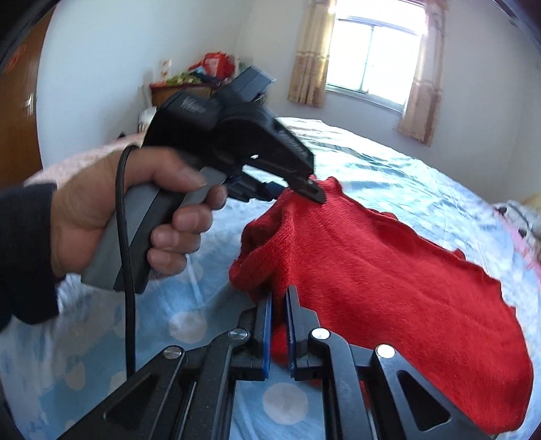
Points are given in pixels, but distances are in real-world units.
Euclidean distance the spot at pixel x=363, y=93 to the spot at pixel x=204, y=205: 222 cm
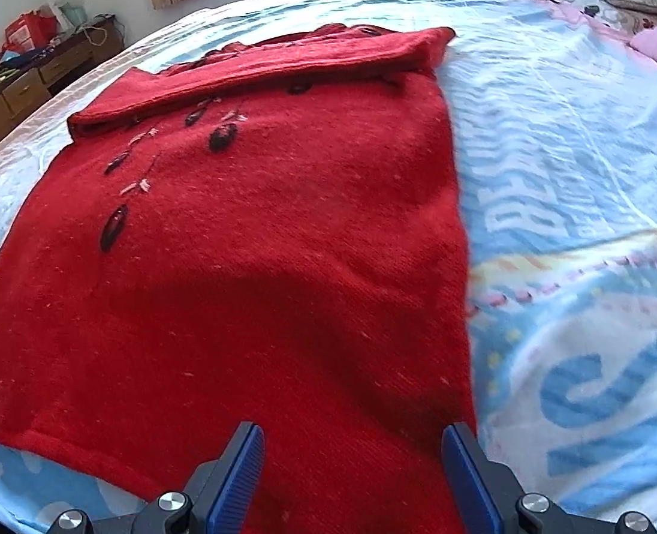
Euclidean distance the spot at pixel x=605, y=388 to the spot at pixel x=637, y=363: 2 cm
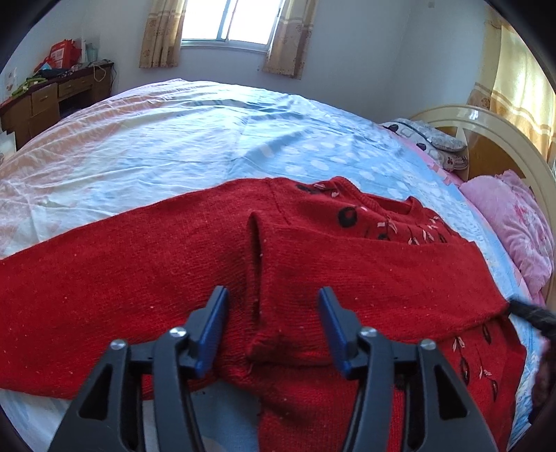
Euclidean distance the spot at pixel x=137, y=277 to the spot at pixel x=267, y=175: 18 cm
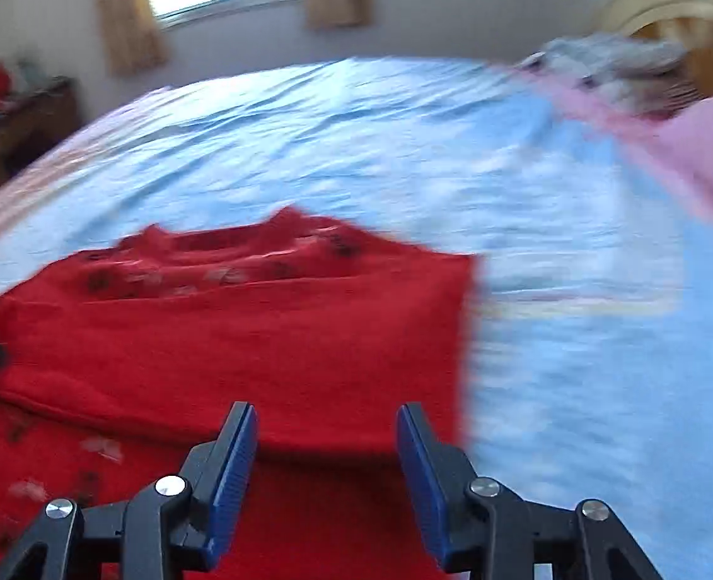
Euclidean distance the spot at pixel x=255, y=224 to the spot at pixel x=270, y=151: 20 cm
